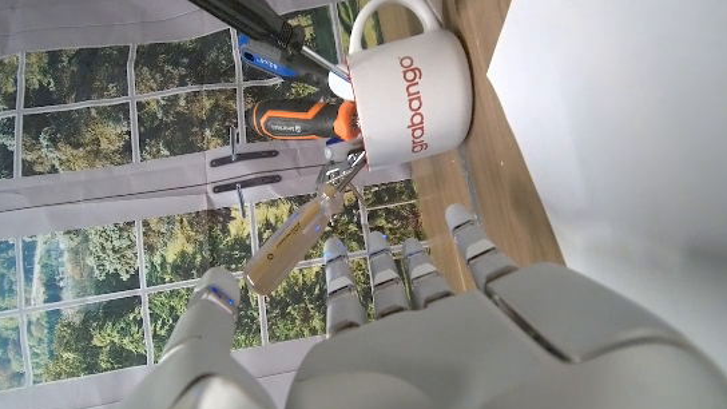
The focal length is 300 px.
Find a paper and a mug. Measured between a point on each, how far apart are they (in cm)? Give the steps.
Paper: at (651, 137), depth ≈ 10.0 cm
Mug: at (410, 88), depth ≈ 22.0 cm
Difference in the image plane ≈ 9.0 cm
Depth difference = 22.0 - 10.0 = 12.0 cm
Straight-line distance = √(difference in the image plane² + depth difference²) = √(9.0² + 12.0²) = 15.0 cm
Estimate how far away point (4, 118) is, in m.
0.543
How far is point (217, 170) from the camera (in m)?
0.540
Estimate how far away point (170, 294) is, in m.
0.515
